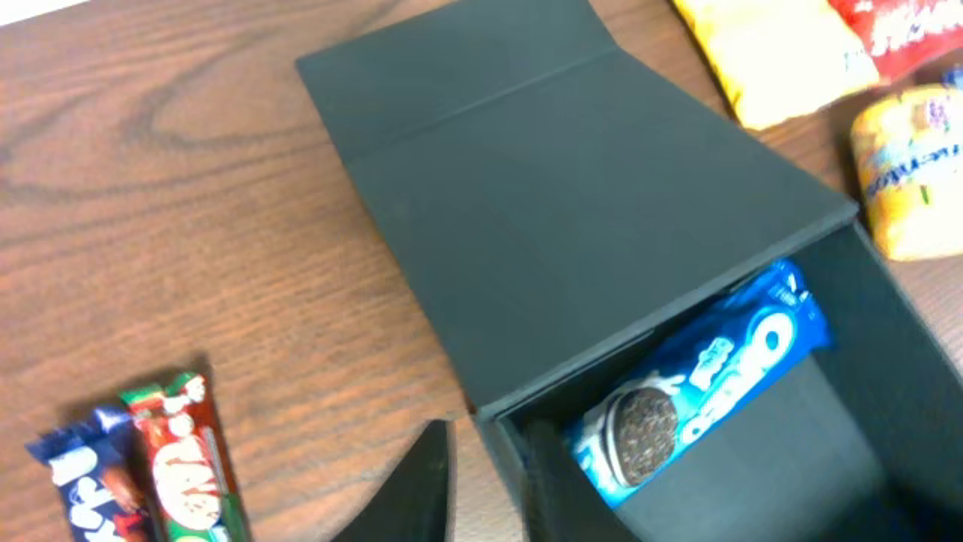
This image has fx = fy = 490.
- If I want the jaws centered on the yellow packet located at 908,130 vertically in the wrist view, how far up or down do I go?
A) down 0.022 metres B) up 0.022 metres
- B
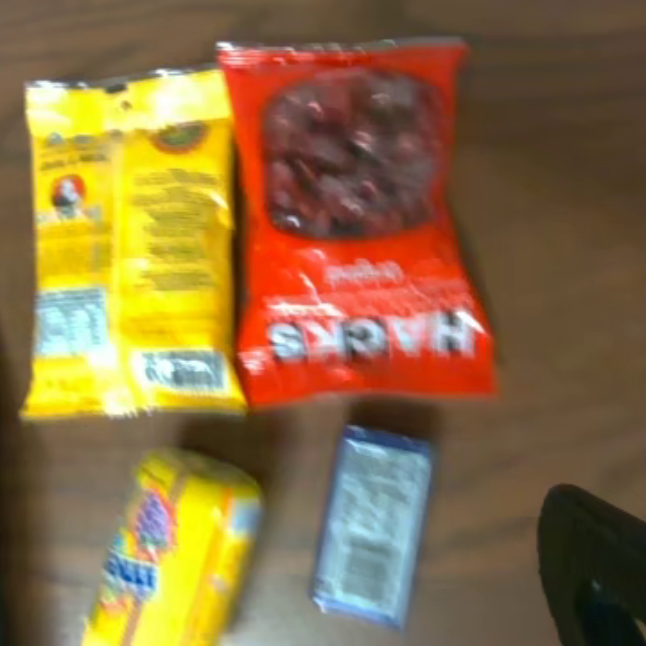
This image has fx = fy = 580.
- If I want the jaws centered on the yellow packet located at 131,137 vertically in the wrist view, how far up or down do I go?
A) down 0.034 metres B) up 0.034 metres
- B
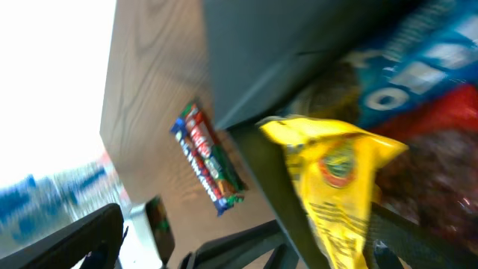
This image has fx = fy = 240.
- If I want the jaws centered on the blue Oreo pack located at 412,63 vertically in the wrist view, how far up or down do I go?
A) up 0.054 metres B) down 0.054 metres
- A
